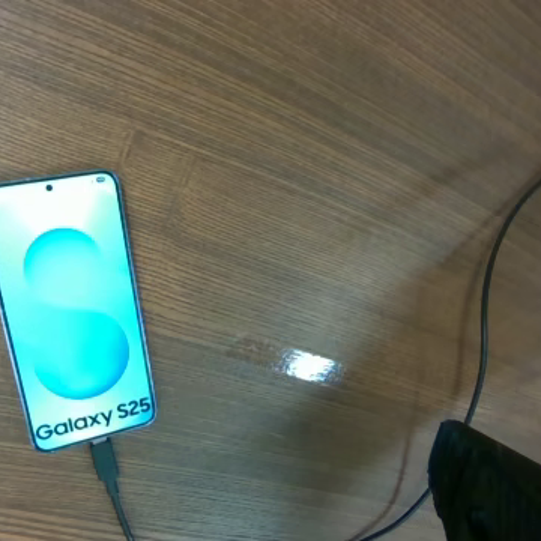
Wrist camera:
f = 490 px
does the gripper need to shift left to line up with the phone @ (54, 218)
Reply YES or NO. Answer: YES.
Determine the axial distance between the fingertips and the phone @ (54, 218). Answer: 163 mm ahead.
